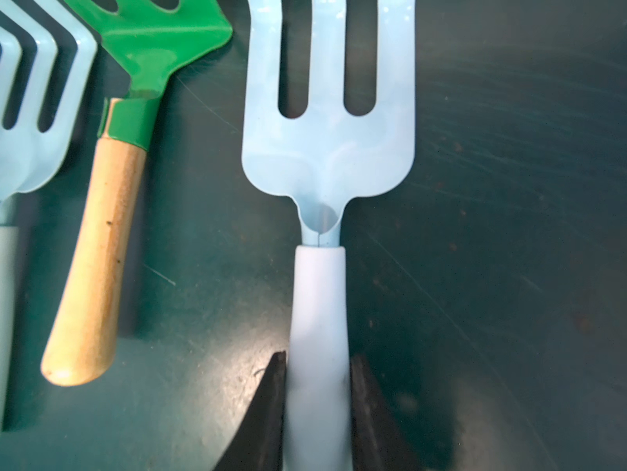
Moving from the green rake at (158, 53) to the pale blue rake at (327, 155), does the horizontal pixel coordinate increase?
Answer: Yes.
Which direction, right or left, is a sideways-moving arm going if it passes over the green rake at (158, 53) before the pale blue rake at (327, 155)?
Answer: Right.
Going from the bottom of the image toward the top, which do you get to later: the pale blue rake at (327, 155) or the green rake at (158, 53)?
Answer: The green rake.
